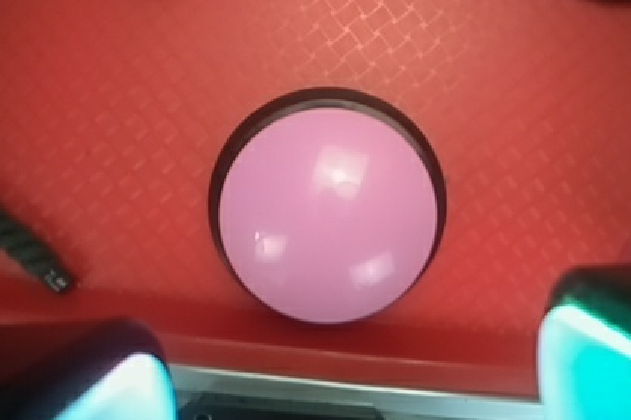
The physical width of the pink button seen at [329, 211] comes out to 7.5 cm.
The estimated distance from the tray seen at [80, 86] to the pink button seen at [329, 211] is 11.2 cm.
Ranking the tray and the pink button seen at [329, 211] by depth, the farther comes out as the tray.
